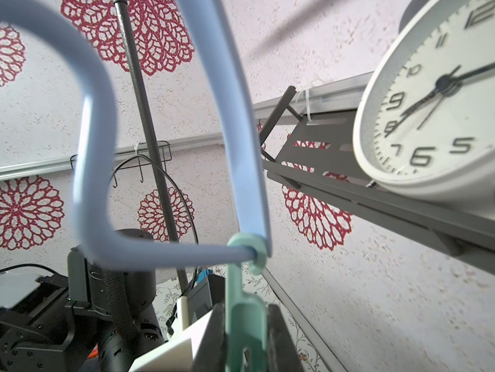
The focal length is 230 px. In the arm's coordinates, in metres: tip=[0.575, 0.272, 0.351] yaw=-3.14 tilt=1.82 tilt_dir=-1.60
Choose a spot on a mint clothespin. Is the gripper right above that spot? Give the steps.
Mint clothespin: at (245, 328)
Where the gripper would land: (247, 319)
Offset right in the picture ≈ 0.001 m
Offset up in the picture ≈ -0.017 m
Picture right, in the arm's axes = (cos(yaw), sin(yaw)) = (cos(-3.14), sin(-3.14)) = (-1.000, -0.002)
Picture up, in the arm's axes = (-sin(yaw), cos(yaw)) = (0.002, -1.000)
Move = offset right × picture right + offset up × picture up = 0.001 × (-1.000, -0.002) + (-0.017) × (0.002, -1.000) = (-0.001, 0.017) m
Goal = tip + move = (0.575, 0.272) + (-0.001, 0.017) = (0.574, 0.289) m
Distance to move = √((-0.001)² + 0.017²) = 0.017 m
Lined up (within 0.02 m)? 0.017 < 0.02, so yes
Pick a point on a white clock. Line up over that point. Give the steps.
White clock: at (473, 90)
Where the gripper would land: (247, 319)
Offset right in the picture ≈ 0.104 m
Offset up in the picture ≈ 0.021 m
Picture right, in the arm's axes = (cos(yaw), sin(yaw)) = (cos(-3.14), sin(-3.14)) = (-1.000, -0.002)
Picture up, in the arm's axes = (-sin(yaw), cos(yaw)) = (0.002, -1.000)
Move = offset right × picture right + offset up × picture up = 0.104 × (-1.000, -0.002) + 0.021 × (0.002, -1.000) = (-0.104, -0.021) m
Goal = tip + move = (0.575, 0.272) + (-0.104, -0.021) = (0.471, 0.251) m
Distance to move = √((-0.104)² + (-0.021)²) = 0.106 m
Lined up already (within 0.02 m)? 0.106 ≥ 0.02, so no
